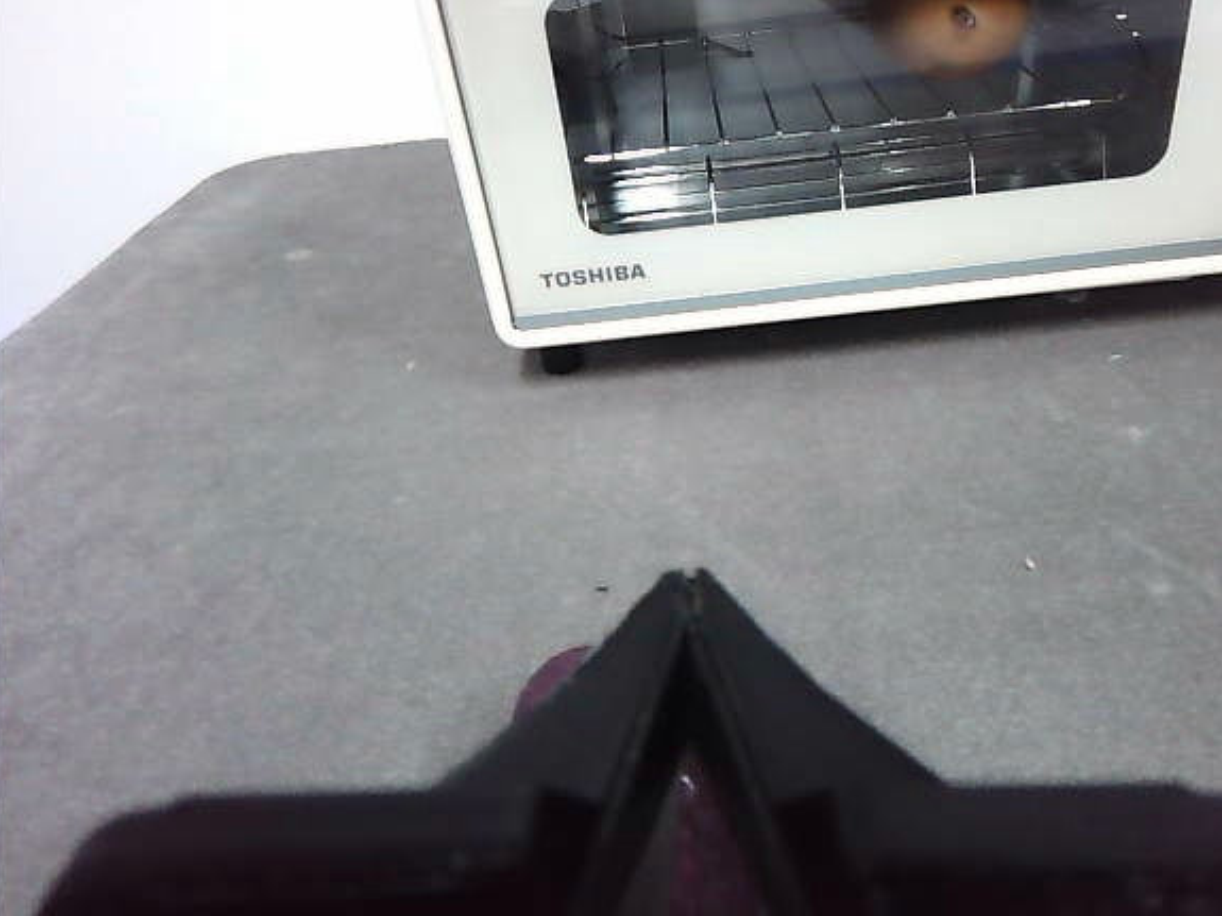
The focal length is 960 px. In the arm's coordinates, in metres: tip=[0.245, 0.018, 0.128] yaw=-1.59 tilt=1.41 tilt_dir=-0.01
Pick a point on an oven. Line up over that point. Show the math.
Oven: at (840, 268)
Going straight down, the gripper lands: below the image
Offset right in the image ≈ 0.056 m
Offset up in the image ≈ 0.269 m
Image right, in the arm's axes = (cos(yaw), sin(yaw)) = (cos(-1.59), sin(-1.59)) = (-0.019, -1.000)
Image up, in the arm's axes = (-sin(yaw), cos(yaw)) = (1.000, -0.019)
Move = offset right × image right + offset up × image up = 0.056 × (-0.019, -1.000) + 0.269 × (1.000, -0.019) = (0.268, -0.061) m
Target = tip + move = (0.245, 0.018) + (0.268, -0.061) = (0.513, -0.043) m
Distance to move = √(0.268² + (-0.061)²) = 0.275 m
Already lined up (within 0.02 m)? 0.275 ≥ 0.02, so no
